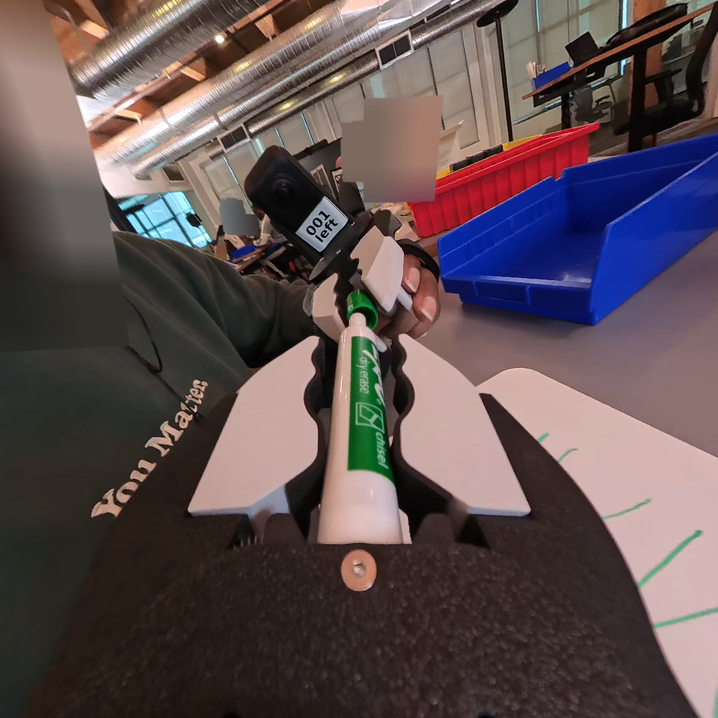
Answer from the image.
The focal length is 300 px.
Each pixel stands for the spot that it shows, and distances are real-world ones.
Kindly provide the distance between point 516,307 and point 343,347. A rough figure will do. Reply in plain English.
Answer:
Taking depth into account, point 516,307 and point 343,347 are 33 cm apart.
How much distance separates the camera from point 601,503? A rough figure will do. Reply in plain English.
Answer:
The camera sees point 601,503 at a depth of 18 cm.
For this image, determine the depth of point 338,215. A rough figure will do. Reply in plain English.
Answer:
The depth of point 338,215 is 26 cm.
the depth at point 142,145? A rough figure will do. Reply in plain English.
Answer:
The z-distance from the camera to point 142,145 is 429 cm.
What depth does the camera see point 600,72 at? A rough figure will do. Reply in plain English.
Answer:
In camera coordinates, point 600,72 has a depth of 238 cm.
Find out if point 343,347 is farther than 20 cm from the camera
Answer:
no
How far away from the viewer does point 516,307 sit? A rough figure will do. Reply in plain English.
Answer:
Point 516,307 is at a depth of 37 cm.
Range to point 700,54? A rough figure will do. Reply in plain English.
Answer:
From the lens, point 700,54 is about 219 cm away.
